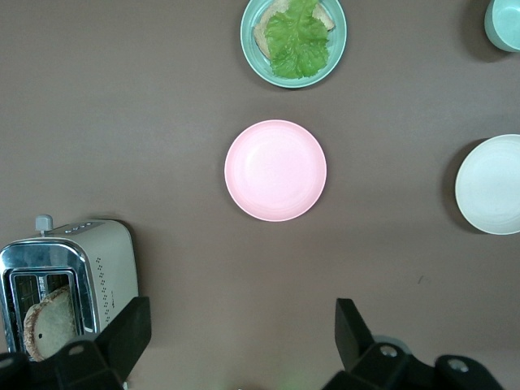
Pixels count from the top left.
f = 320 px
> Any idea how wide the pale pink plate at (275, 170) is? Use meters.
0.200
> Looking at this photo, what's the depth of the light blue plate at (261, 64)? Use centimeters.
60.3
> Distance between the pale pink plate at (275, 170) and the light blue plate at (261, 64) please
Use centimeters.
20.5
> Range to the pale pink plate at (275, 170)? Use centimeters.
63.7
